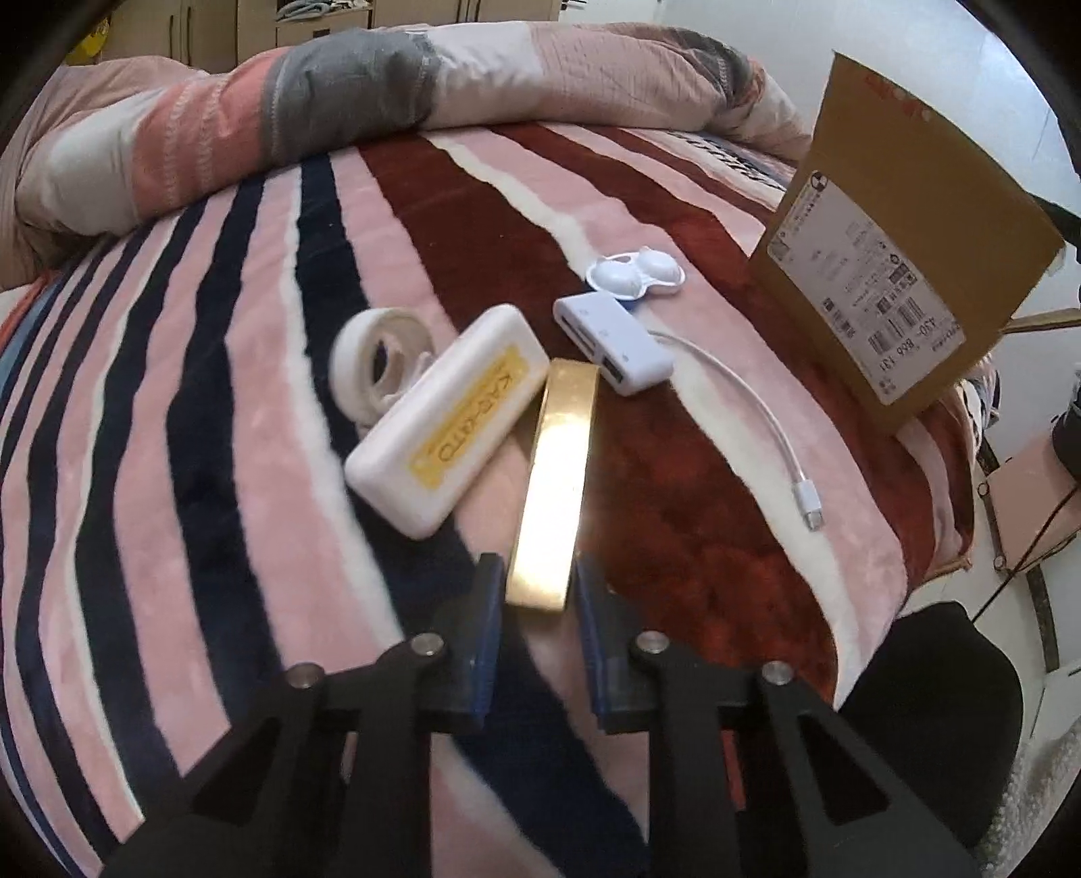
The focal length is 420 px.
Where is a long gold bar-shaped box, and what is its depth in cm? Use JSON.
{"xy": [551, 486], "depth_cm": 12.8}
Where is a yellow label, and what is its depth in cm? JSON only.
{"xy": [454, 422], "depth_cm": 12.6}
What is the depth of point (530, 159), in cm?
30.5
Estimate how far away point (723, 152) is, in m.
0.499
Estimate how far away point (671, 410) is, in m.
0.167
